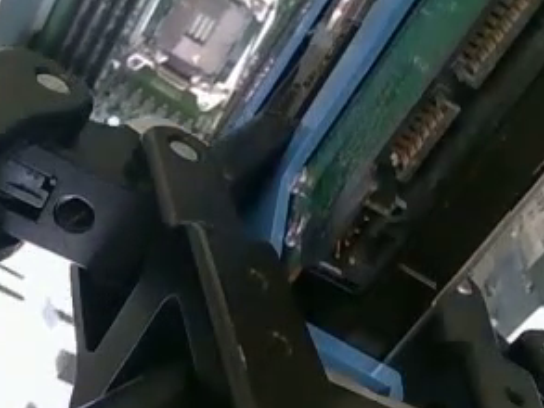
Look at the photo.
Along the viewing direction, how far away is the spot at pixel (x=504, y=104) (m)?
Roughly 0.103 meters.
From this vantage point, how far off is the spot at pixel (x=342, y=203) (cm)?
Its depth is about 11.5 centimeters.
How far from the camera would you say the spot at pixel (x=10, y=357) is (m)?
Around 0.703 meters.
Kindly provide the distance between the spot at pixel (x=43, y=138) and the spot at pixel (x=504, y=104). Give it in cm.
Straight line: 6.5 centimeters.
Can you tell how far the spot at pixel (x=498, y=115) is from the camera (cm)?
Depth: 10.4 centimeters.
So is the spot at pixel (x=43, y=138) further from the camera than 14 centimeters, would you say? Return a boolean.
False
